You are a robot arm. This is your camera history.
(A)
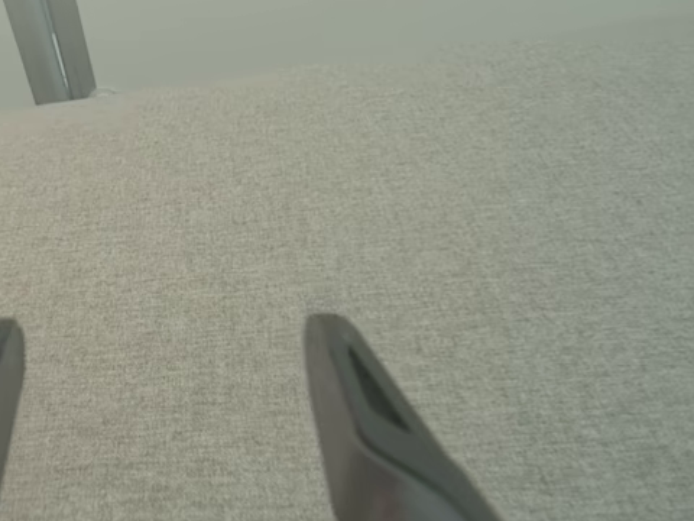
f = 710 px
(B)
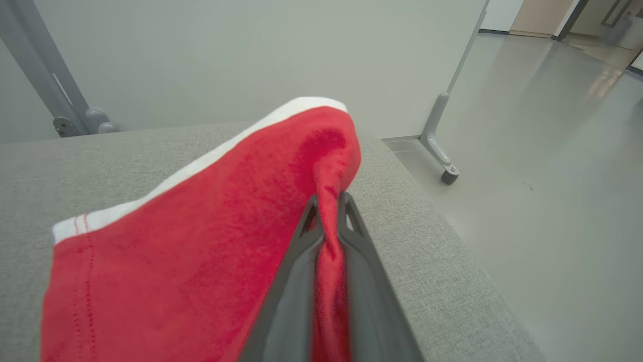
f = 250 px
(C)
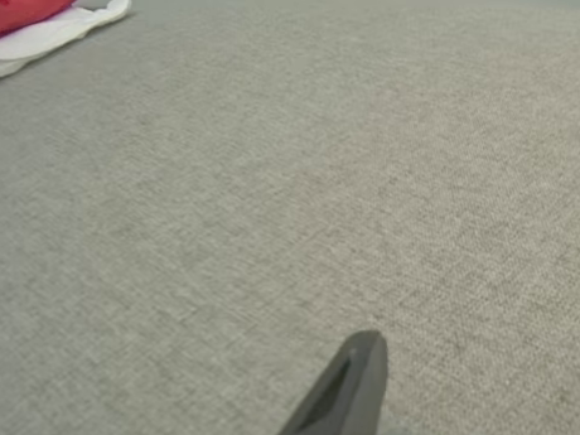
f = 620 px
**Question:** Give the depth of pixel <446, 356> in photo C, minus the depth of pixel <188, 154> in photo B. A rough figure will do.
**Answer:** -14 cm

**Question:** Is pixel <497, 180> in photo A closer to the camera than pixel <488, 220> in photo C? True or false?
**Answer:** false

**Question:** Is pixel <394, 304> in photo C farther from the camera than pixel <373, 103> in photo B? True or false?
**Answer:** false

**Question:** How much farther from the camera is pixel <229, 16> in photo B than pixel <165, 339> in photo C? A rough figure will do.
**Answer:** 35 cm

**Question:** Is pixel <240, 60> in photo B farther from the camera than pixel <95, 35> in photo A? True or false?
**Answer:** false

